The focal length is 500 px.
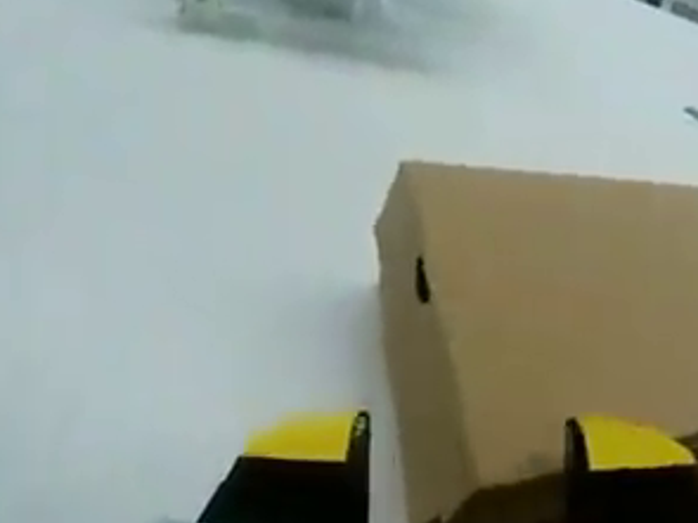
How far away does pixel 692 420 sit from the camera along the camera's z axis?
0.132m

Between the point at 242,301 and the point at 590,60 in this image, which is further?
the point at 590,60

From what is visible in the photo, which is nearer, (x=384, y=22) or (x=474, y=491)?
(x=474, y=491)

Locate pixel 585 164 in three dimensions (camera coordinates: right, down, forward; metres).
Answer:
(0.204, -0.083, 0.396)

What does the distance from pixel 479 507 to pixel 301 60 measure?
16.94 inches

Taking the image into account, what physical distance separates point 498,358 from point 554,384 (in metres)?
0.020

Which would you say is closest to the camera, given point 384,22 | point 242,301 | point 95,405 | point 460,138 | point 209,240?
point 95,405

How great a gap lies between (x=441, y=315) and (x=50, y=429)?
201 millimetres

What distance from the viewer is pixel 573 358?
0.507 feet

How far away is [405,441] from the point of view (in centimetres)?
20.7

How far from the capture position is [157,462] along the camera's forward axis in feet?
0.690

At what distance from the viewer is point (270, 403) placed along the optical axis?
0.238 meters

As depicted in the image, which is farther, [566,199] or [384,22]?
[384,22]

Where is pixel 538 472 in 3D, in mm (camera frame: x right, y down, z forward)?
(50, 61, 126)

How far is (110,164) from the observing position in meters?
0.338

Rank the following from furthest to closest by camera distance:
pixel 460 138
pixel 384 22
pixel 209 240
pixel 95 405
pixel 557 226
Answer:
pixel 384 22 > pixel 460 138 > pixel 209 240 > pixel 95 405 > pixel 557 226

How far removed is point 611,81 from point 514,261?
1.585 ft

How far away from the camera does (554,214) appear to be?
0.672 ft

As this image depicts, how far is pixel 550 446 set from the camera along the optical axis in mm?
131

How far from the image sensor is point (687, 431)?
0.423 feet

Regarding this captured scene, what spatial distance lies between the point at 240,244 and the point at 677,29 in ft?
3.261

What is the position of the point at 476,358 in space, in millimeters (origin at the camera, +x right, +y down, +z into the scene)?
(40, 32, 155)

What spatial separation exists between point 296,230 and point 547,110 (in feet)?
0.973
